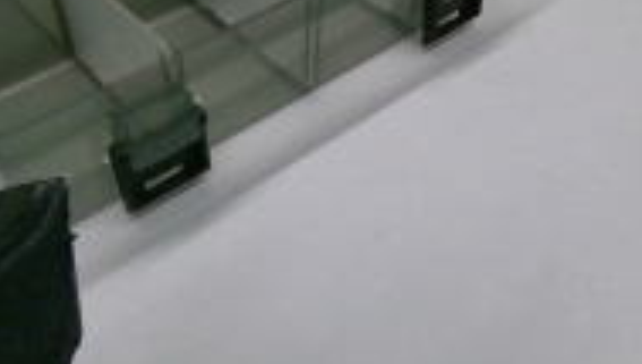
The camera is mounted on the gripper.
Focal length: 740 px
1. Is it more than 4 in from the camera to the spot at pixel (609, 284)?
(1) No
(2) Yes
(2) Yes
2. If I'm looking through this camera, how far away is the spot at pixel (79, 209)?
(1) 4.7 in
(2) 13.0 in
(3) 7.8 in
(3) 7.8 in
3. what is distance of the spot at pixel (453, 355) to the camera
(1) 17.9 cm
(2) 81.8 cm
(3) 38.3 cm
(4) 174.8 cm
(1) 17.9 cm
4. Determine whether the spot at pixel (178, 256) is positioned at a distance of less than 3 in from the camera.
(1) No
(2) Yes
(1) No
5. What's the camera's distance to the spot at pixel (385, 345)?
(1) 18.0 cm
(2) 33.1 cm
(1) 18.0 cm
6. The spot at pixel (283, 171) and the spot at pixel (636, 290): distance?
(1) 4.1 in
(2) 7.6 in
(1) 4.1 in
